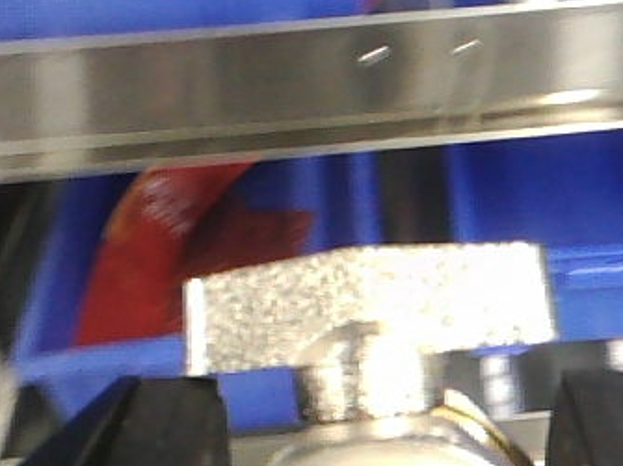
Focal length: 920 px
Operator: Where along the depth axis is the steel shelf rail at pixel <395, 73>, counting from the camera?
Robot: Somewhere near 0.567 m.
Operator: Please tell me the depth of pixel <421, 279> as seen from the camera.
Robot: 0.127 m or so.
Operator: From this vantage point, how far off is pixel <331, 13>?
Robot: The camera is 0.556 m from pixel <331, 13>.
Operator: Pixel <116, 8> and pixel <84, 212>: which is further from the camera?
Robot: My answer is pixel <84, 212>.
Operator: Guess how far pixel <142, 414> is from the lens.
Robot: Approximately 0.111 m.
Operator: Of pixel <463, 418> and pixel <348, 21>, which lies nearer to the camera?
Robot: Pixel <463, 418> is closer.
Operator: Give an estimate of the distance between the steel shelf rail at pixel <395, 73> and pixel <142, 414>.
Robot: Approximately 0.477 m.
